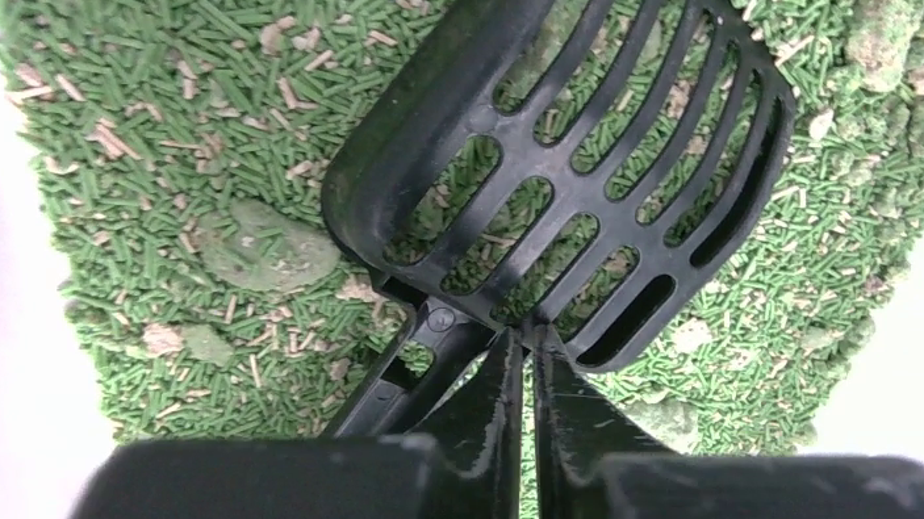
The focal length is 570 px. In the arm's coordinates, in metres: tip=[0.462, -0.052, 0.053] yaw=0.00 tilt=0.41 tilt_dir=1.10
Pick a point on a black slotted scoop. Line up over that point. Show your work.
Black slotted scoop: at (435, 111)
Spot straight below the gripper: (528, 341)
Offset right in the picture ≈ -0.020 m
Offset up in the picture ≈ 0.062 m
Picture right, in the arm's axes = (cos(yaw), sin(yaw)) = (cos(0.00), sin(0.00)) = (1.000, 0.000)
Picture up, in the arm's axes = (-sin(yaw), cos(yaw)) = (0.000, 1.000)
Move = offset right * picture right + offset up * picture up = -0.020 * (1.000, 0.000) + 0.062 * (0.000, 1.000) = (-0.020, 0.062) m
Goal = tip + move = (0.462, -0.052) + (-0.020, 0.062) = (0.442, 0.010) m
Distance to move = sqrt((-0.020)^2 + 0.062^2) = 0.065 m
Already lined up (within 0.02 m)? 0.065 >= 0.02, so no
